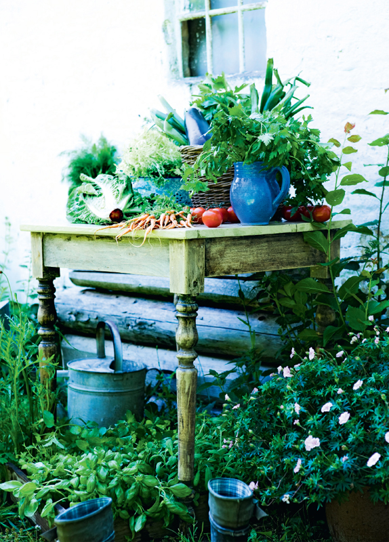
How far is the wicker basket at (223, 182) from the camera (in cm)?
261.7
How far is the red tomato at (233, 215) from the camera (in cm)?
255.9
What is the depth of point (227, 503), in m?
2.033
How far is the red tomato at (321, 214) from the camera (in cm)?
253.1
